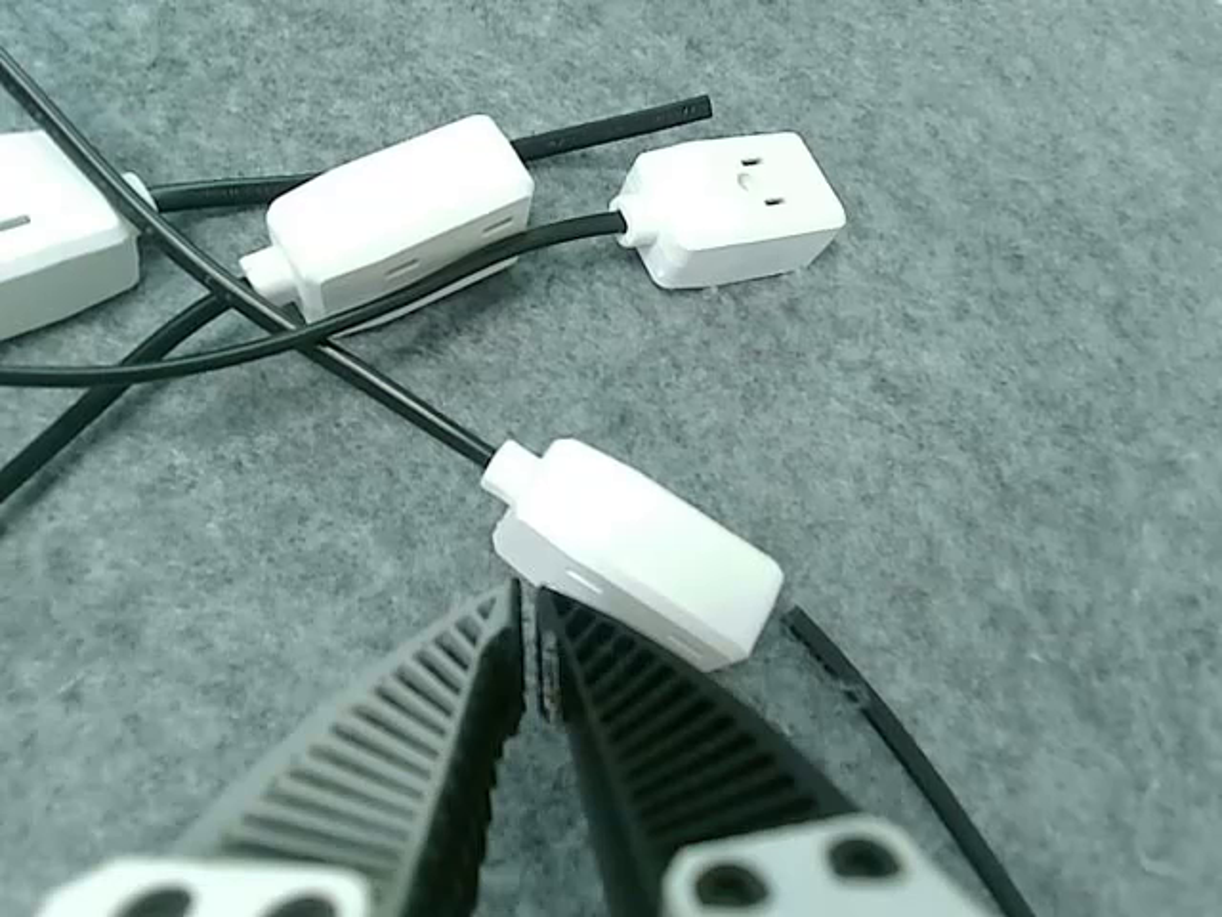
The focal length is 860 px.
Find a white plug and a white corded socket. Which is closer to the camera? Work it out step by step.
White plug: pixel (732, 209), depth ≈ 19.7 cm
White corded socket: pixel (401, 211), depth ≈ 16.3 cm
Depths: 16.3 < 19.7
Answer: white corded socket
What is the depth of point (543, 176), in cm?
21.2
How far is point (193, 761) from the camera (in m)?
0.15
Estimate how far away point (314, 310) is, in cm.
16.6
